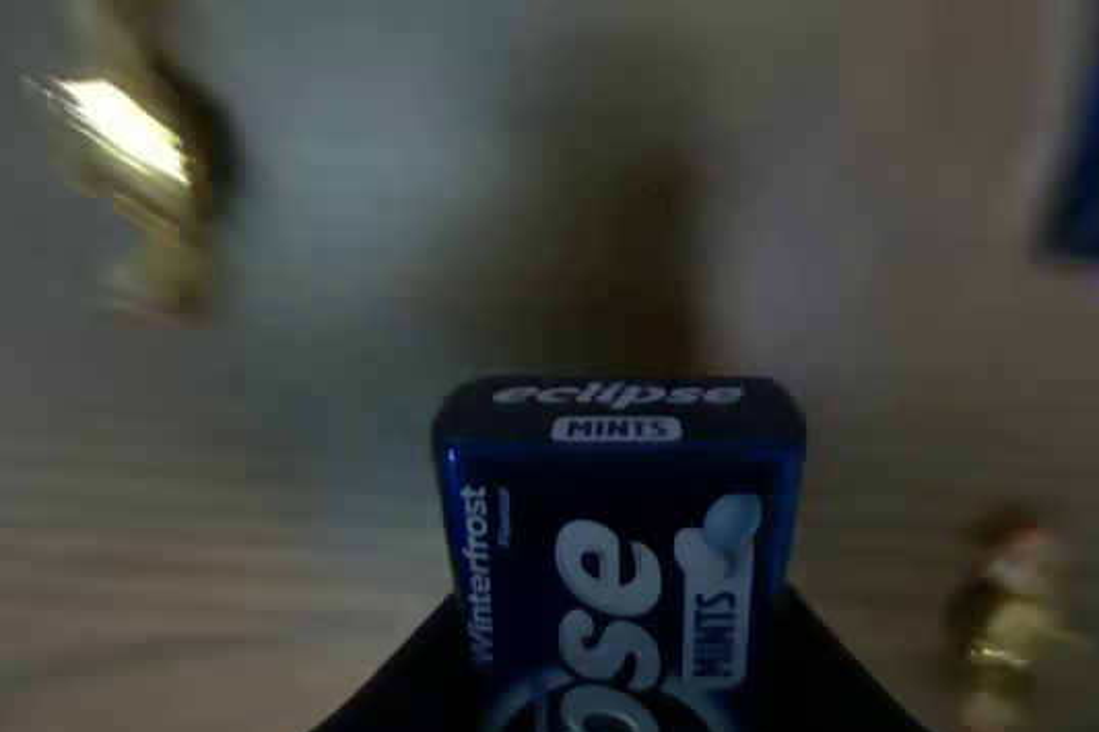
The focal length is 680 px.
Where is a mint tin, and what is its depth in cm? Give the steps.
Location: (615, 514)
Opposite edges: (450, 558), (788, 558)
Size in pixels = 788 - 450 = 338 px
Physical size ≈ 3.3 cm
Depth = focal length · physical size / size in pixels = 680 · 3.3 / 338 = 6.6 cm
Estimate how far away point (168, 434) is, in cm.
13.1
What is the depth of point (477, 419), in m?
0.065
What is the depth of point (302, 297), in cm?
12.5
